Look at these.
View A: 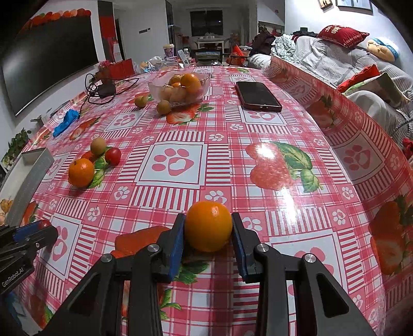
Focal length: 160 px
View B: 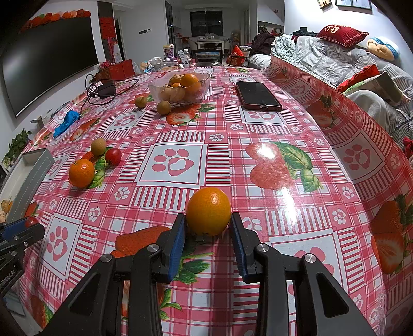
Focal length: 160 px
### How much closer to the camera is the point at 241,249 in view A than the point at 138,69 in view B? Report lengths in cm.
250.5

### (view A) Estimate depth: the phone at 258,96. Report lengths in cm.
28.1

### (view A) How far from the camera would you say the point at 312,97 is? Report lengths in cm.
26.0

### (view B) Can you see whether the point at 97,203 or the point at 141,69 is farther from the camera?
point at 141,69

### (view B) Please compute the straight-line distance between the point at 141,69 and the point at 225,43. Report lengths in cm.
502.2

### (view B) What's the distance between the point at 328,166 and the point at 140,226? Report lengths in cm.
22.3

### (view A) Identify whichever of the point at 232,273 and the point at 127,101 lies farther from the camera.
point at 127,101

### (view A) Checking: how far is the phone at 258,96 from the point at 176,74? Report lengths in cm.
17.9

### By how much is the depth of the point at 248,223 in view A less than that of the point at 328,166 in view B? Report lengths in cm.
3.4

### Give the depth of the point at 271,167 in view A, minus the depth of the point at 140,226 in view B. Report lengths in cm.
4.1

